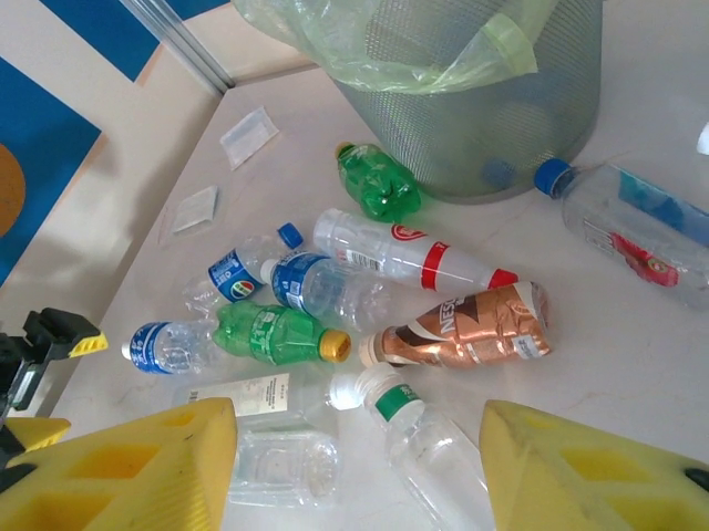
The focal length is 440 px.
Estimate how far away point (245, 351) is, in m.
0.446
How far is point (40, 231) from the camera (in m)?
0.666
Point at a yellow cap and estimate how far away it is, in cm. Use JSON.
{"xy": [336, 343], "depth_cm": 39.8}
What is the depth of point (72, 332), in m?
0.411
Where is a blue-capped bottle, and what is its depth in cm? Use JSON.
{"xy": [233, 279], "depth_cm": 50.3}
